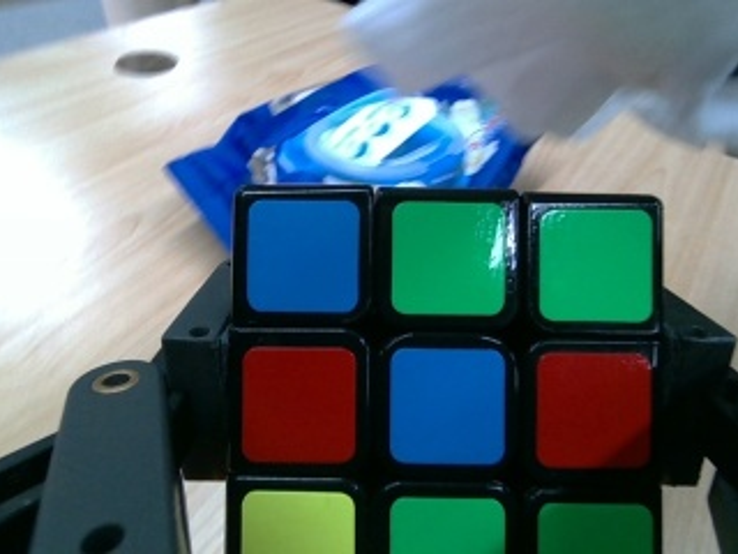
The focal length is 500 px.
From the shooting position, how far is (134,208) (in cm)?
28.3

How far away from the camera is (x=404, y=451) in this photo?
73mm

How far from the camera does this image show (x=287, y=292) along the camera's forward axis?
75 mm

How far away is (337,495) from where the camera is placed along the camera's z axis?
0.237ft

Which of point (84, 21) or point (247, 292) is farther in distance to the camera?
point (84, 21)

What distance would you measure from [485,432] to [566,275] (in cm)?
2.5

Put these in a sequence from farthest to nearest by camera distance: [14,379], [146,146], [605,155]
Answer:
[605,155] > [146,146] > [14,379]

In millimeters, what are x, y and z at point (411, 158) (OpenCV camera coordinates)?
(23, -64, 271)

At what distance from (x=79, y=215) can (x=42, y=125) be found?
4.29 inches

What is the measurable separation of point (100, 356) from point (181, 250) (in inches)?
2.81

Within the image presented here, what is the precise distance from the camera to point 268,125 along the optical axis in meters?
0.296

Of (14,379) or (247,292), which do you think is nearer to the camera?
(247,292)

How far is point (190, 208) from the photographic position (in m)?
0.287

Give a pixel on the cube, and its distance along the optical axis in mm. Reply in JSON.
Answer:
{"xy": [450, 372], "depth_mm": 72}

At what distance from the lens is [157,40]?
451 millimetres

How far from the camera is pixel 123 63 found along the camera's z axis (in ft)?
1.356

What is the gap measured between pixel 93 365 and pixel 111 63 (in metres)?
0.309

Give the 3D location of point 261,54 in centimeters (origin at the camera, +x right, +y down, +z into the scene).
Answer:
(-9.6, -20.0, 44.9)
